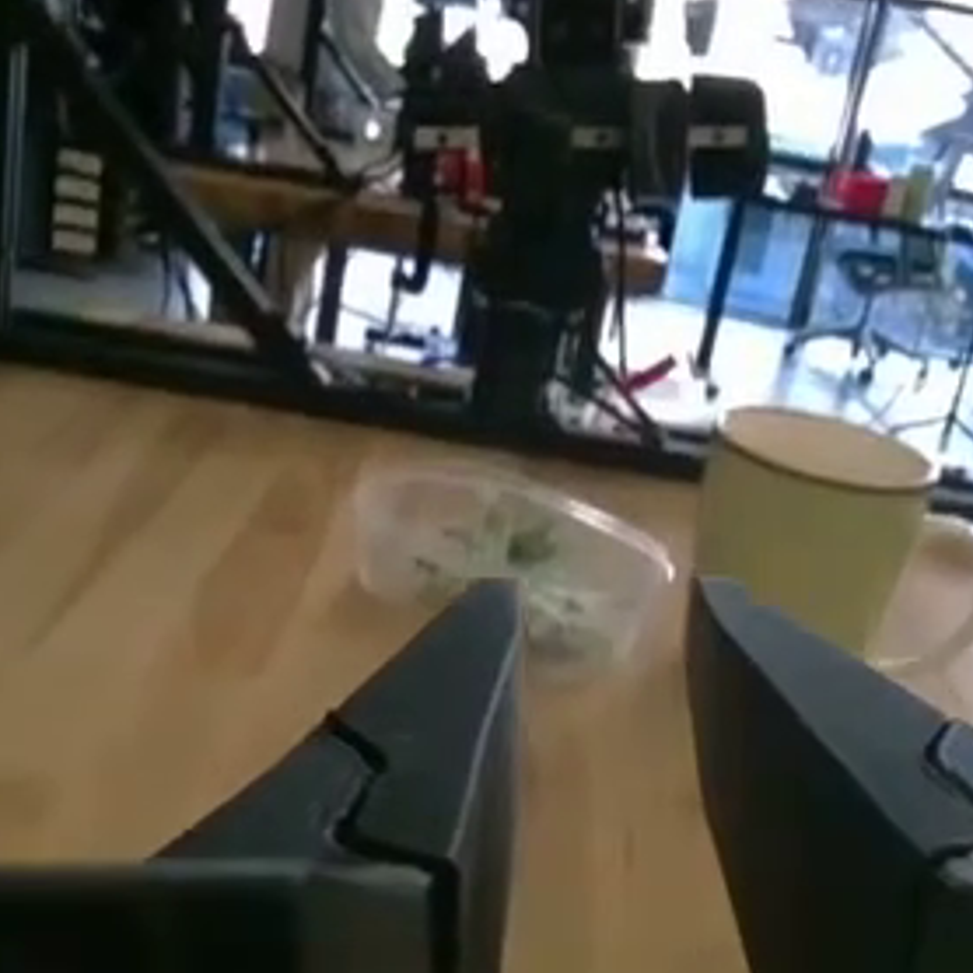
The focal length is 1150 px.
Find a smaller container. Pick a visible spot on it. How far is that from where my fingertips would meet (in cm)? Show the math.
Where the fingertips would meet: at (632, 641), depth ≈ 10.9 cm
Smaller container: at (463, 523), depth ≈ 54.6 cm
Forward = object depth - fingertip depth = 54.6 - 10.9 = 43.7 cm
Right of the fingertips ≈ -3.8 cm
Down from the fingertips ≈ 1.8 cm
Straight-line distance = √(forward² + right² + down²) = √(43.7² + (-3.8)² + 1.8²) = 43.9 cm
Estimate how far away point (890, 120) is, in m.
4.235
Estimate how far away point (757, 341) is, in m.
4.392
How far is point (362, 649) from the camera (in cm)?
48.6
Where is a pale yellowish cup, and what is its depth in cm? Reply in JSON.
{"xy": [820, 519], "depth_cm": 44.0}
